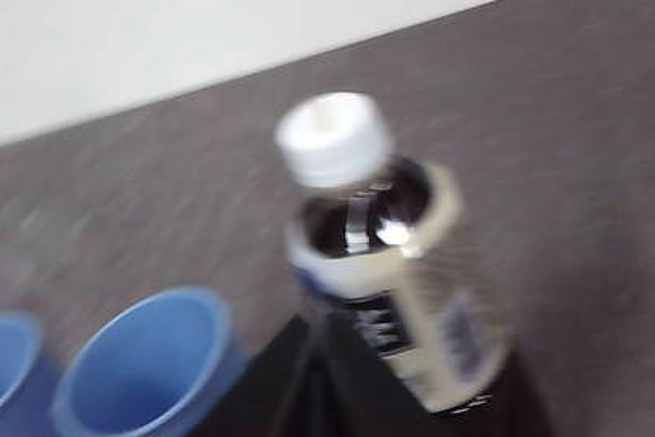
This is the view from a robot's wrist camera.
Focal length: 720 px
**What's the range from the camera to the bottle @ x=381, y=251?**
About 9.0 inches

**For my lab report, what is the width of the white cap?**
About 1.3 inches

